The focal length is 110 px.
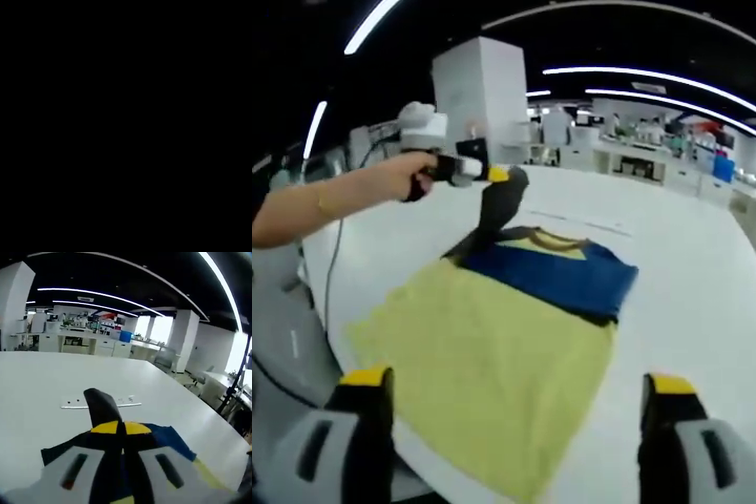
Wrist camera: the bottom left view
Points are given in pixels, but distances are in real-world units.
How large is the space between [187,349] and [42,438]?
14.894 ft

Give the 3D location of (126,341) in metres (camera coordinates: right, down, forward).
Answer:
(0.011, -0.832, 2.439)

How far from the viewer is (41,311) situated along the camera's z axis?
1.364 meters

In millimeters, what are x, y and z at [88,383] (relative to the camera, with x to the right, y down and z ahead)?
(-160, 24, 461)

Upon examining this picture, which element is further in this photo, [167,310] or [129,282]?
[167,310]

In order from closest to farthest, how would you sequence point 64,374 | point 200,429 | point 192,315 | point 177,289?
point 200,429, point 64,374, point 177,289, point 192,315

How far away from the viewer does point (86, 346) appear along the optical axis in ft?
14.163

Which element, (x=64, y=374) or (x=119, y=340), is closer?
(x=64, y=374)

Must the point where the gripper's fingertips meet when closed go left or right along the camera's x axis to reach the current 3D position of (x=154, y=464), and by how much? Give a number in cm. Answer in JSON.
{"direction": "right", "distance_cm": 2.7}

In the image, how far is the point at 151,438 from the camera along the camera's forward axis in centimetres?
8.3

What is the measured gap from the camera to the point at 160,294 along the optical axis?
294.4cm

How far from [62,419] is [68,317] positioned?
606.4 cm

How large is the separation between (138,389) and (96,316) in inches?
217.37

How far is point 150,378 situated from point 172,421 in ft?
1.222

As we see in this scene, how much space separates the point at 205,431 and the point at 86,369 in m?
0.652

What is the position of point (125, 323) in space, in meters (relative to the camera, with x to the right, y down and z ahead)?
(-0.016, -2.772, 5.194)

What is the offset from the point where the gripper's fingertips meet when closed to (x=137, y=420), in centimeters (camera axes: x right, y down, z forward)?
(4.6, 8.7, 20.7)

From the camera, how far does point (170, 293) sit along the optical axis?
263.7 centimetres

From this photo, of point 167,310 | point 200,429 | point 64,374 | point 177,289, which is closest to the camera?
point 200,429

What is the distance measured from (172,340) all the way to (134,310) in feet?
9.558

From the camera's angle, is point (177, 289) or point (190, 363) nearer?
point (177, 289)

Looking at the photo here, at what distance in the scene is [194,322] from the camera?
3280 millimetres

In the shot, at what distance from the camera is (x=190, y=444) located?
10.33 inches

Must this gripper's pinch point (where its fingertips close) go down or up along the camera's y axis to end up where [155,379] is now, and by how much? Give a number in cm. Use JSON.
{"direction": "up", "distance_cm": 4.0}

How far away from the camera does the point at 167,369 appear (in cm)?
258.0

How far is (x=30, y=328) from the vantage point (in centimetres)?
144.3

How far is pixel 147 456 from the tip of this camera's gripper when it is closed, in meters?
0.070
